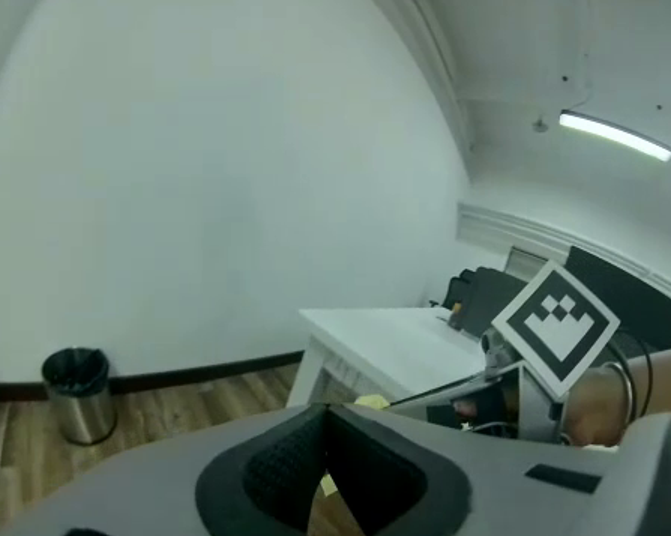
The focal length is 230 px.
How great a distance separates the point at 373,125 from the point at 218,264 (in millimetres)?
1265

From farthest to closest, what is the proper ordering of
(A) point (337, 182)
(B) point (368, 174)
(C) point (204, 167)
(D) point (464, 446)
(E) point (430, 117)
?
1. (E) point (430, 117)
2. (B) point (368, 174)
3. (A) point (337, 182)
4. (C) point (204, 167)
5. (D) point (464, 446)

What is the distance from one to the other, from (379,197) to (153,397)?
181.6cm

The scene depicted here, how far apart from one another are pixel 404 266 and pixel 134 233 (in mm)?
2176

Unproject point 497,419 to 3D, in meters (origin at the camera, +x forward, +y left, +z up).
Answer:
(0.112, -0.108, -0.096)

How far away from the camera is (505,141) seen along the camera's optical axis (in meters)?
2.986

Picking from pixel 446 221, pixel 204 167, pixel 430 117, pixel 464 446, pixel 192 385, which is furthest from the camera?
pixel 446 221

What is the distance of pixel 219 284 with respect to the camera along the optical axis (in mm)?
949

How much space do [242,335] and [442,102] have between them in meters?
2.787

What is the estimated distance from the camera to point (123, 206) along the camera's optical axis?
0.587 metres

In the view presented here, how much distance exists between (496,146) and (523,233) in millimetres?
1505

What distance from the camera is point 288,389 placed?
1.213m

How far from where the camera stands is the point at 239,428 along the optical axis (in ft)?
0.231

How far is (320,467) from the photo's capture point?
3.28 inches

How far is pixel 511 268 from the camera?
305.5cm

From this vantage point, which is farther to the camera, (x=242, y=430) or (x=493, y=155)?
(x=493, y=155)

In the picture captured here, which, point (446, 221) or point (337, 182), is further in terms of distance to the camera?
point (446, 221)

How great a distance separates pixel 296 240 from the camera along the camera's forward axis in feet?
3.945

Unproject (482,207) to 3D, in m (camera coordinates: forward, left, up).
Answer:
(3.028, -2.166, 0.921)

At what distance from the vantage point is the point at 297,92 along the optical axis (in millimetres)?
932

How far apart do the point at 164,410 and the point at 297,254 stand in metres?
1.019

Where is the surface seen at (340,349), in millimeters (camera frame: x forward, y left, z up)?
(347, -8, -130)

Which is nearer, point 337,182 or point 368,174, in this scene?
point 337,182
